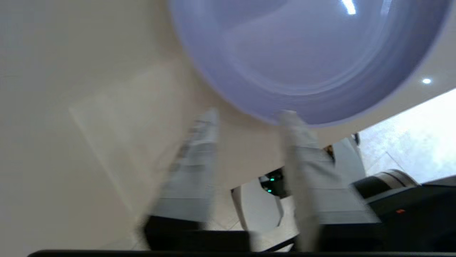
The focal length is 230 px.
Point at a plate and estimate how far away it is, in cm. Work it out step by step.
Pixel: (306, 53)
Opposite edges: (193, 62), (420, 62)
Size in pixels = 420 − 193 = 227 px
True size ≈ 16.9 cm
Depth = focal length × true size / size in pixels = 230 × 16.9 / 227 = 17.1 cm
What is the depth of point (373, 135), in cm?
122.0
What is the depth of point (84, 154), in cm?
19.7
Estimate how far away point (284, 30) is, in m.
0.18
